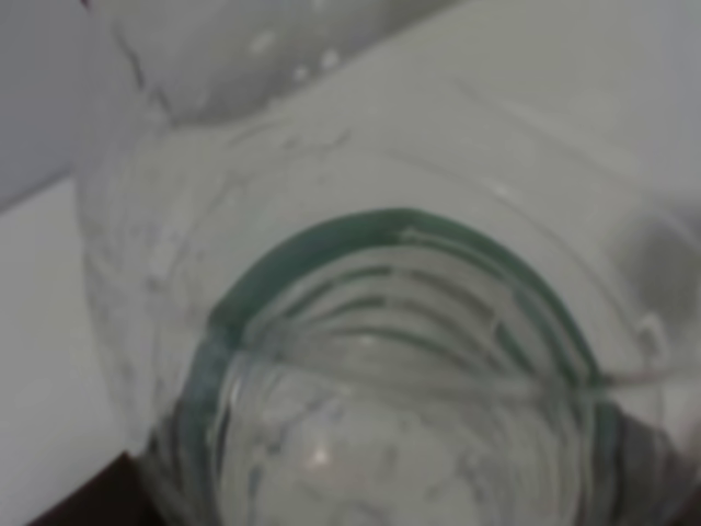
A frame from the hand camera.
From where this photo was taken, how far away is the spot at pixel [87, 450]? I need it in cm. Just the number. 25.8
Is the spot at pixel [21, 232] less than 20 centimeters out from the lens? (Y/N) N
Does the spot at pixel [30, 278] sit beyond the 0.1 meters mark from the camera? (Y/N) Y
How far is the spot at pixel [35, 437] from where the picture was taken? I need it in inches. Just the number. 10.5
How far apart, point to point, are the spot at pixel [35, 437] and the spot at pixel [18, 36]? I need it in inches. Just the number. 8.9
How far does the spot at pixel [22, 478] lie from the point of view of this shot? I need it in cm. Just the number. 25.8
